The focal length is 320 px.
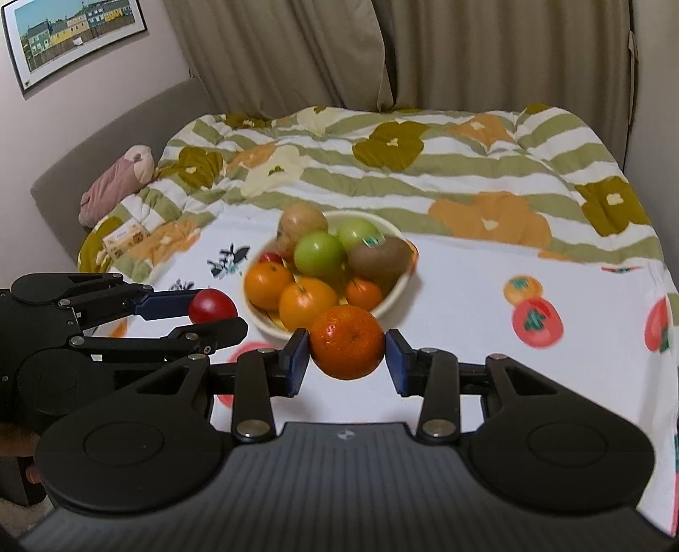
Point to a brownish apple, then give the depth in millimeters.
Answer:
[302,220], 367 millimeters

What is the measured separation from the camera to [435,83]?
1132mm

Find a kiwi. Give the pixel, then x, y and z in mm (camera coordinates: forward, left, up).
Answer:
(378, 258), at (310, -34, 4)

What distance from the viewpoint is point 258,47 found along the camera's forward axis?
1.278 m

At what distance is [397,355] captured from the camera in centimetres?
11.6

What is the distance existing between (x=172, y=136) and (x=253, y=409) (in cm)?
167.1

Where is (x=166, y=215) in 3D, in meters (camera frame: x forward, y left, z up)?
(1.006, 0.643, 0.172)

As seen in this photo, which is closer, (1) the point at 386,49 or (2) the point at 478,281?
(2) the point at 478,281

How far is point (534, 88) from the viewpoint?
971 mm

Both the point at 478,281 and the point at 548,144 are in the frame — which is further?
the point at 548,144

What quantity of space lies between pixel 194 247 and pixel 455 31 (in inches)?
47.29

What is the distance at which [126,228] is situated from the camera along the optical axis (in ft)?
2.925

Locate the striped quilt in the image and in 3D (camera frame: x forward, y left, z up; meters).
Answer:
(425, 170), at (0.837, -0.225, 0.257)

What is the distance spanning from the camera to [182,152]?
3.985 ft

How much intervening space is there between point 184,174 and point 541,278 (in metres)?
1.220

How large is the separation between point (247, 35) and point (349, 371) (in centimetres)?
171.1

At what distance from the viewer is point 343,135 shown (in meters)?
1.172

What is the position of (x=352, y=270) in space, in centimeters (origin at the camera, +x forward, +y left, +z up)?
(32.7, -0.9, -0.8)

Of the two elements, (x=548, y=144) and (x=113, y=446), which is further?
(x=548, y=144)

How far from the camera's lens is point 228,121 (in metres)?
1.413
